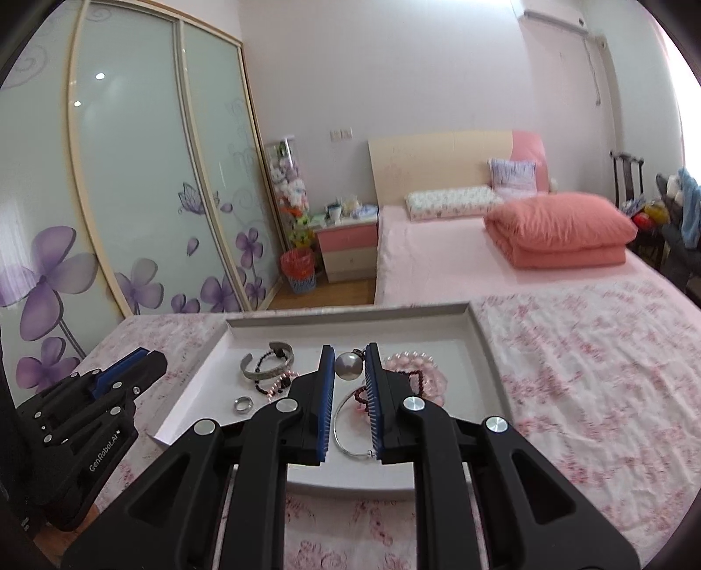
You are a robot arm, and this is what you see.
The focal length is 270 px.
| farther of the spot at (469, 172) and the spot at (522, 318) | The spot at (469, 172) |
| depth to the spot at (253, 156) | 188 cm |
| range to the spot at (248, 131) | 181 cm |
